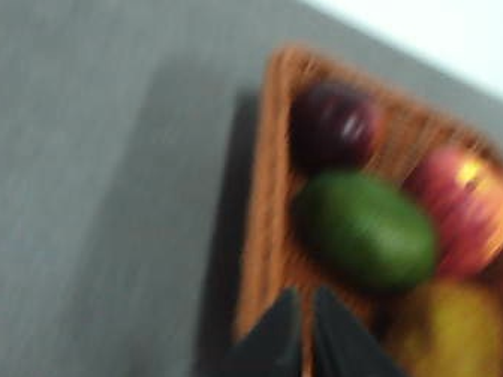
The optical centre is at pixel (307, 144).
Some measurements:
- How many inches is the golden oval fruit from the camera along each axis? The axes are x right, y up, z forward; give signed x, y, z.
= 2.4, -3.5, 11.7
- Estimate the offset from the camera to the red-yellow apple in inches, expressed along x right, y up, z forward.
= 3.5, -1.4, 15.1
